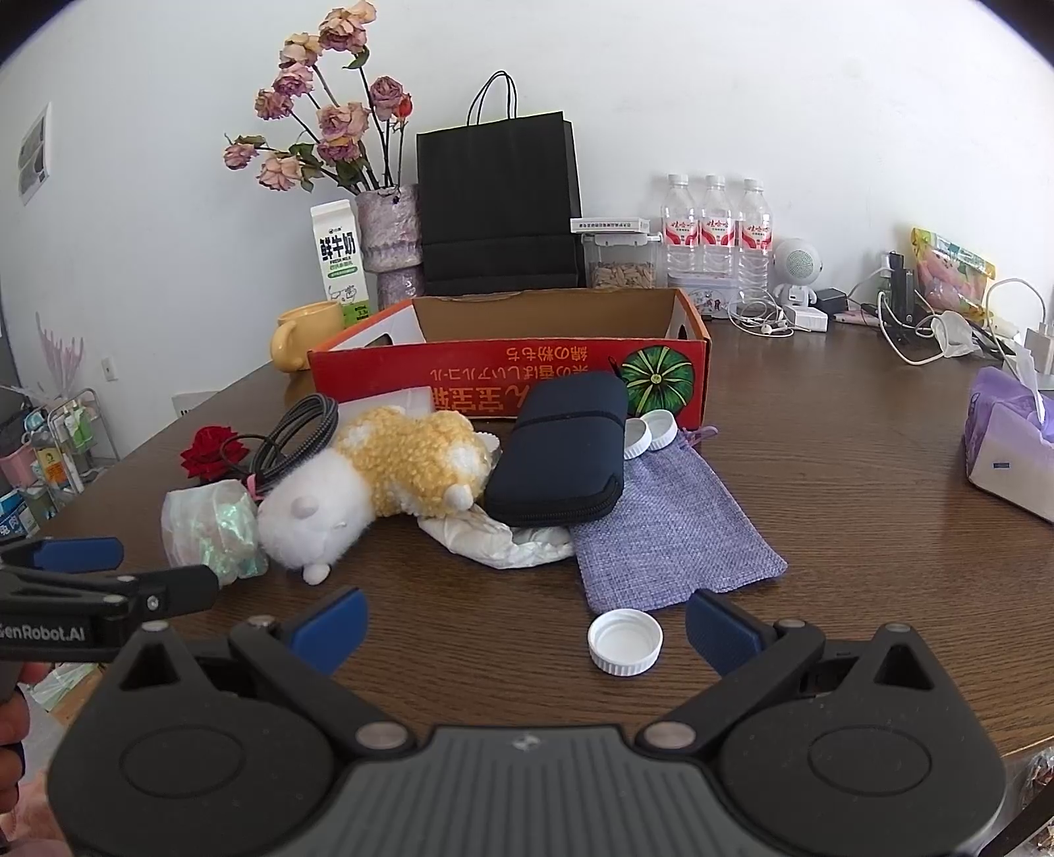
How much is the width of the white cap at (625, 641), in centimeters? roughly 3.1 cm
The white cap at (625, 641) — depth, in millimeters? 191 mm or so.
